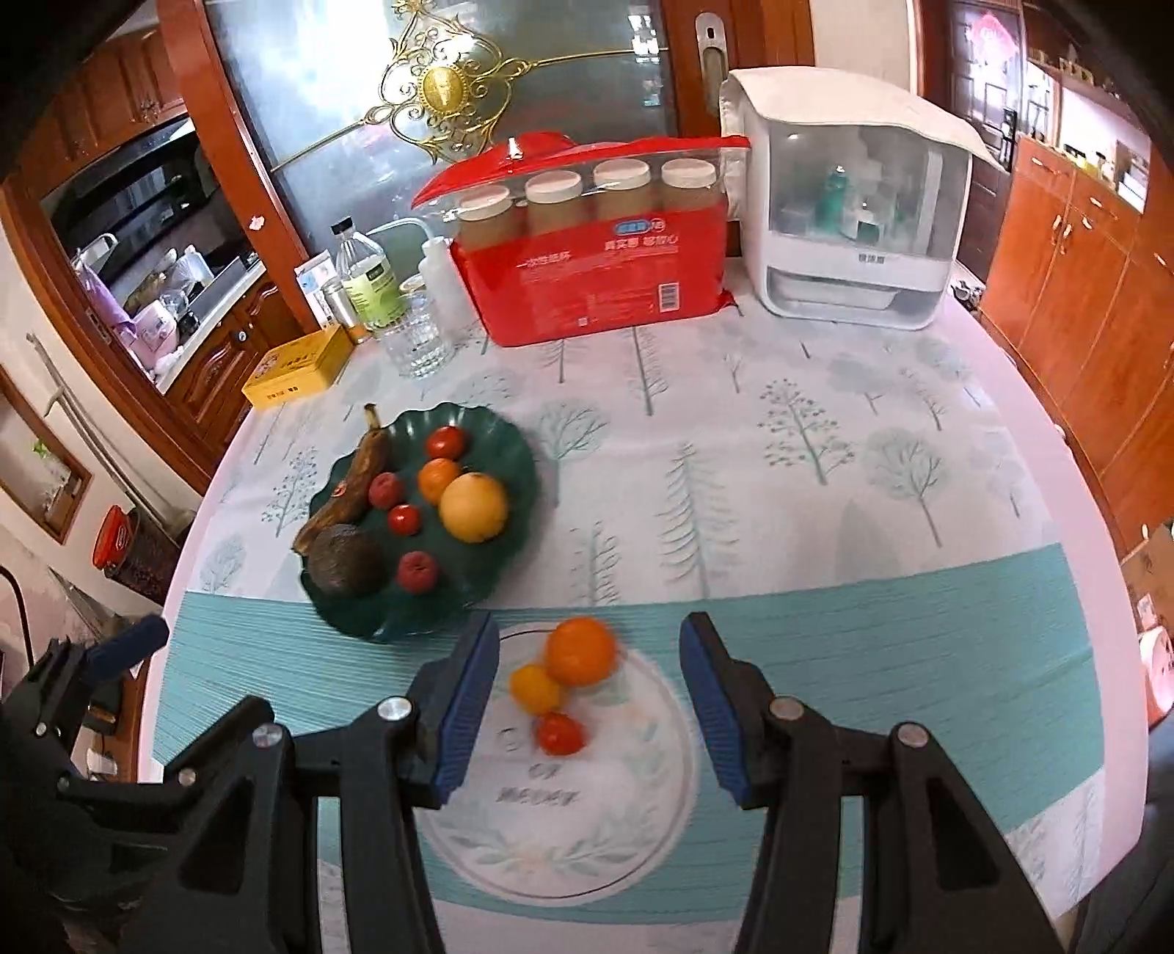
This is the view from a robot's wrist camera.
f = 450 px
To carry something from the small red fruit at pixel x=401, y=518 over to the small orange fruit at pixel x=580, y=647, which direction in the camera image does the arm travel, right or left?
right
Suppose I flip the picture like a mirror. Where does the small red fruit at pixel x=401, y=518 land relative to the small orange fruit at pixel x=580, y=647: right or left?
right
